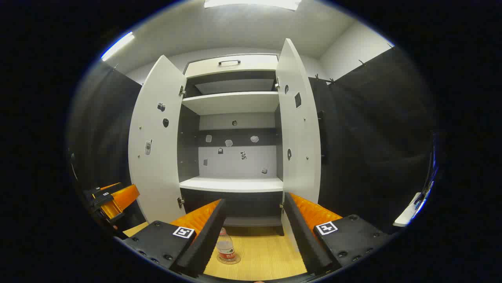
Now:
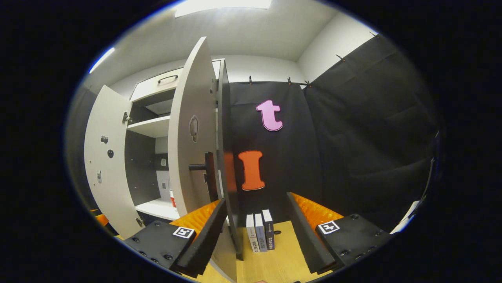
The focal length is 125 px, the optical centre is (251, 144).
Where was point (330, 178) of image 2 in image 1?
[349, 163]
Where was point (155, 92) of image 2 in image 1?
[215, 72]
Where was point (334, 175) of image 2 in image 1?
[352, 160]
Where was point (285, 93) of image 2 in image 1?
[314, 87]
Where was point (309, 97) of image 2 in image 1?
[334, 93]
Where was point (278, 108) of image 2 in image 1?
hidden
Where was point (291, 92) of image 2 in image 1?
[318, 87]
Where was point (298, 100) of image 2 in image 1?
[324, 95]
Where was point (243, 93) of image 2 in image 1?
hidden
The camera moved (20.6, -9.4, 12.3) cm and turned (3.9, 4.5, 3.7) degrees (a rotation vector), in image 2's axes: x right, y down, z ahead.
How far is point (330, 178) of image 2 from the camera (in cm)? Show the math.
In image 1: (349, 163)
Lens distortion: too large to triangulate
Depth by eye ≈ 74.4 cm
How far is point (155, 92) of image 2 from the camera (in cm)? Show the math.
In image 1: (215, 72)
Lens distortion: too large to triangulate
Depth by eye ≈ 40.2 cm
